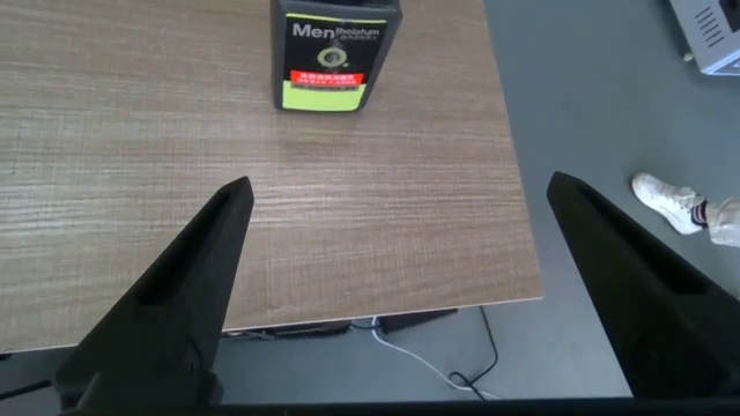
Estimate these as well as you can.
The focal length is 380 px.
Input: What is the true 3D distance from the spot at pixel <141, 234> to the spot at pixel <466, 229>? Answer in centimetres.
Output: Straight line: 21.5 centimetres.
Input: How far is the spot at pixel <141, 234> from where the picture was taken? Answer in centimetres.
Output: It's 22.5 centimetres away.
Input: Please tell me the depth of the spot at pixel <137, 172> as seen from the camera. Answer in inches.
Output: I'd estimate 9.2 inches.
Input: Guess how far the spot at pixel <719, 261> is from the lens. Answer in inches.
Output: Depth: 48.2 inches.
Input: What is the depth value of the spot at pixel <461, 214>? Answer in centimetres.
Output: Close to 28.2 centimetres.
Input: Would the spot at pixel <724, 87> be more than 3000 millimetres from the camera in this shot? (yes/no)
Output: no
